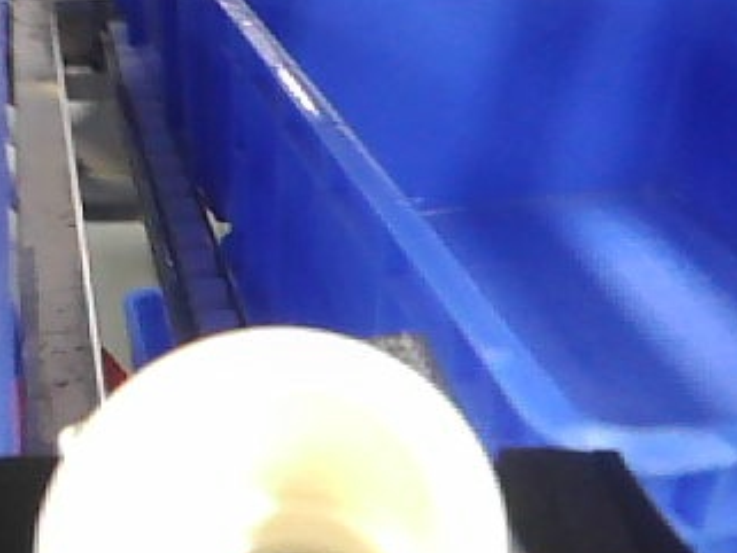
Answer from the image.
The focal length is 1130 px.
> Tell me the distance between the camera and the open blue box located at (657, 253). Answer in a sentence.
The depth is 26.9 in.
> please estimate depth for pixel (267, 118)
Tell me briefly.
19.6 in, roughly.
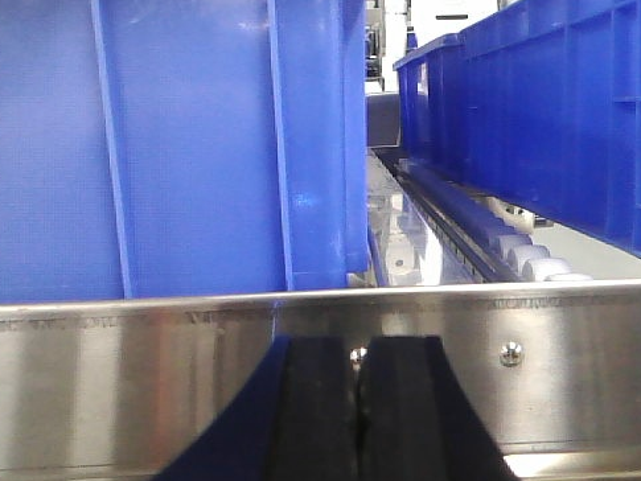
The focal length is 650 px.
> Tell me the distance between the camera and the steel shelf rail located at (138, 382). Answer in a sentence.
The depth is 11.0 in.
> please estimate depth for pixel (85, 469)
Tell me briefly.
10.8 in, roughly.
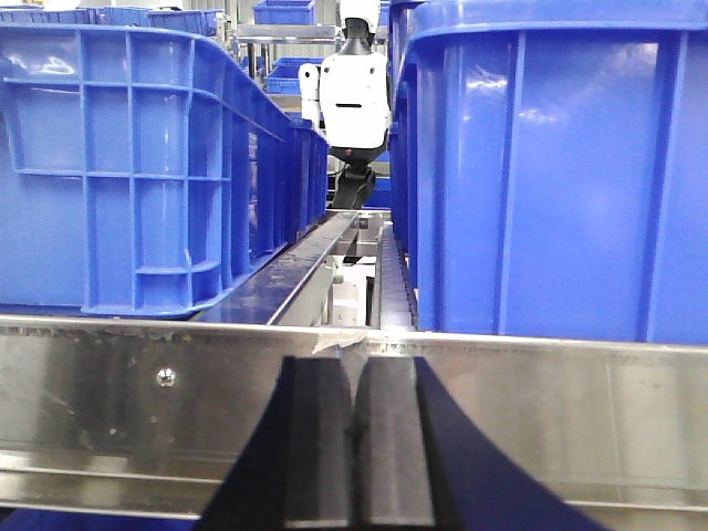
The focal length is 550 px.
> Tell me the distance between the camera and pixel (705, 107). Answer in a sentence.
The depth is 9.1 in.
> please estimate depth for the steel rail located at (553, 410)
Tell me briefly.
9.5 in, roughly.
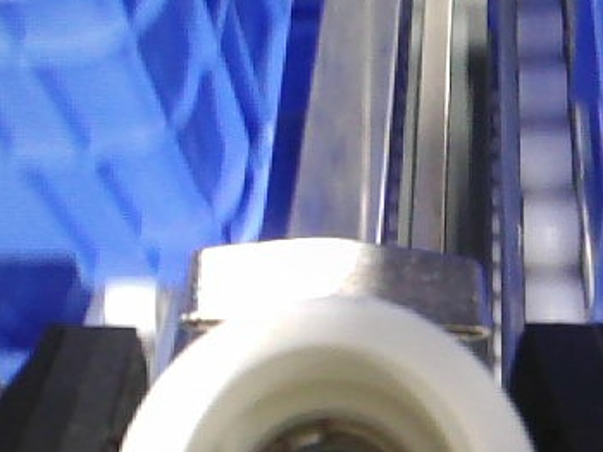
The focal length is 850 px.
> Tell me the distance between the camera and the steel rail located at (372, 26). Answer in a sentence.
The depth is 15.0 in.
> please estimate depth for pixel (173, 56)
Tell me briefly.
10.7 in, roughly.
